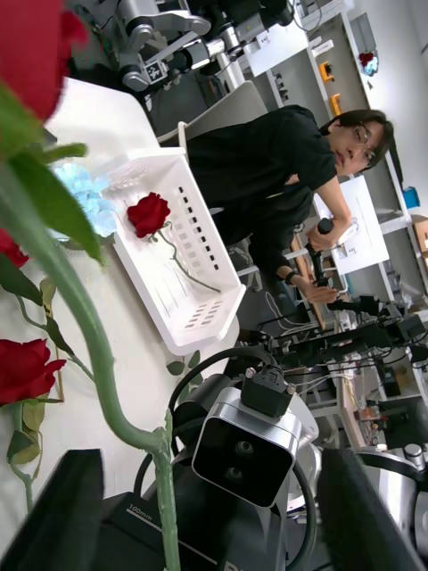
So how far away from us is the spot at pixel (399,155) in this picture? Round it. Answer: 4.6 metres
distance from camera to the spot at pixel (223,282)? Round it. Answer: 0.9 metres
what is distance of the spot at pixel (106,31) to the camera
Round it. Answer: 2.0 metres
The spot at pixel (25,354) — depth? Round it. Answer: 0.3 metres
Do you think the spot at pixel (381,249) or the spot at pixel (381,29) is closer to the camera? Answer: The spot at pixel (381,249)
